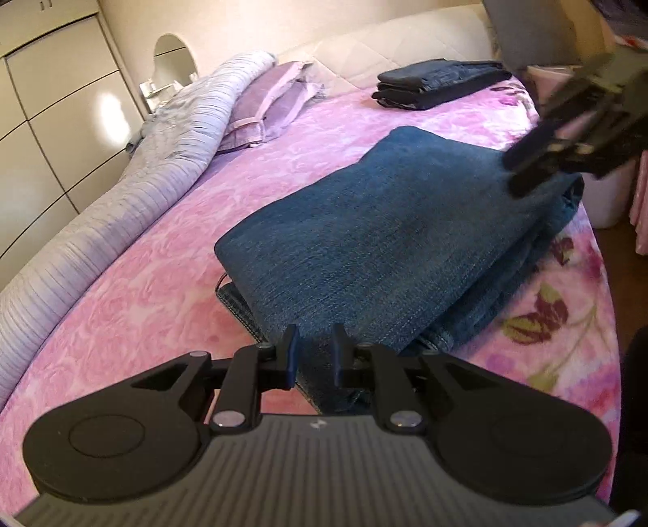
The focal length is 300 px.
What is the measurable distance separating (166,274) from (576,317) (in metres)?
0.516

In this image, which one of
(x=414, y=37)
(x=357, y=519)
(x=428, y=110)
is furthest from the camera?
(x=414, y=37)

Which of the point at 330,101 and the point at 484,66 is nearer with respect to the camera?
the point at 484,66

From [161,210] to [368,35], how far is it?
2.950 ft

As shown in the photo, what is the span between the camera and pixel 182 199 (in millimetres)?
734

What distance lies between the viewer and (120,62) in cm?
154.2

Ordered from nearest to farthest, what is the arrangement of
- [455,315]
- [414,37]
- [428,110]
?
[455,315]
[428,110]
[414,37]

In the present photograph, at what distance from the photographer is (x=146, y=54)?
146.1 centimetres

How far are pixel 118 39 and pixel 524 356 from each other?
2.703 metres

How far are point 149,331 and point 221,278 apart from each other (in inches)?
4.72

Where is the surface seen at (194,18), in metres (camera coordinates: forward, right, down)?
(1.167, -0.690, -1.346)

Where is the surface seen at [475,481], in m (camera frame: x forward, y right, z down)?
(0.039, 0.029, 0.040)

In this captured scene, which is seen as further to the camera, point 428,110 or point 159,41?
point 159,41

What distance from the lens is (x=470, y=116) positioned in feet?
1.559

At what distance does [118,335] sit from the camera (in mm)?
357

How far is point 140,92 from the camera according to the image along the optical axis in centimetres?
169.9

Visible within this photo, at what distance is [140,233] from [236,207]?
299 millimetres

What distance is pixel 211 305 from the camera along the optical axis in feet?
1.087

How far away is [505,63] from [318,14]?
0.791 meters

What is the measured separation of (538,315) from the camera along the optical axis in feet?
0.537

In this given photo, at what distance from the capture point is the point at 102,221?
0.574m

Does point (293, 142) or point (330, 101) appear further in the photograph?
point (330, 101)

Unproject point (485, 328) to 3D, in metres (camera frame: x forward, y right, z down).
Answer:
(0.172, 0.107, 0.043)
